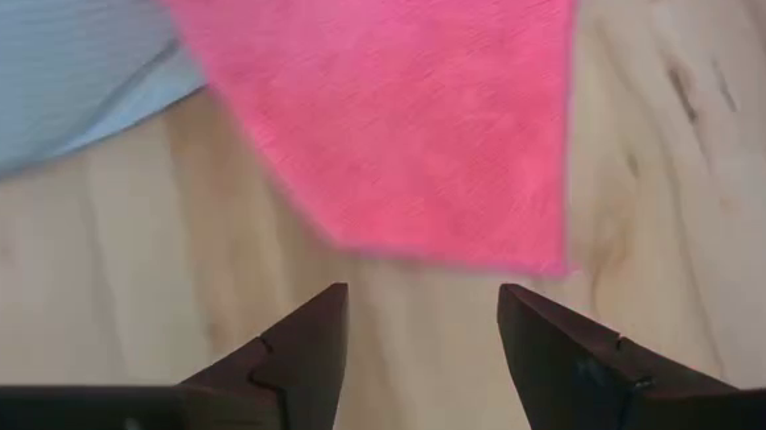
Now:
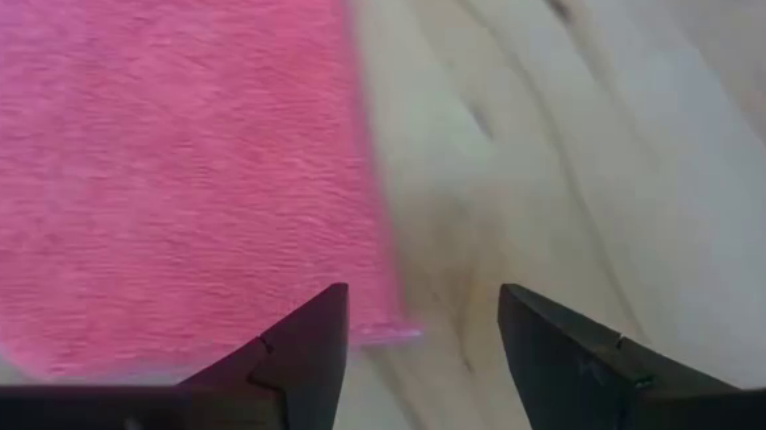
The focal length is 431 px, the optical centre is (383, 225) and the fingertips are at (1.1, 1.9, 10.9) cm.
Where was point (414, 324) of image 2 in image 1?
[577, 267]
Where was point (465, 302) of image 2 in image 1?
[598, 271]
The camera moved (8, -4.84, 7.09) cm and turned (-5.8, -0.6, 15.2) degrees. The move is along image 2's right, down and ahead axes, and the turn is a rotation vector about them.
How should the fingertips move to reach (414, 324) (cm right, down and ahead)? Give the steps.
Same point in image 1: (577, 267)
Lens distortion: small
Corrected for the turn = (577, 267) rotated by (5.8, 0.6, -15.2) degrees = (581, 171)
Shift in x = 581 - 414 = 167 px
Pixels from centre = 581 - 383 = 198 px
Depth = (focal length × move right - pixels from centre × move ahead) / shift = (431 × 8 - 198 × 7.09) / 167 = (3448 - 1403.82) / 167 = 2044.18 / 167 = 12.2 cm
Right of the camera = (x - centre x) × depth / focal length = (414 - 383) × 12.2 / 431 = 0.9 cm
Down from the camera = (y - centre y) × depth / focal length = (324 - 225) × 12.2 / 431 = 2.8 cm
Offset = (right, down, depth) - fingertips = (0.9, 2.8, 12.2) - (1.1, 1.9, 10.9) = (-0.2, 0.9, 1.3) cm
Between the fingers? maybe
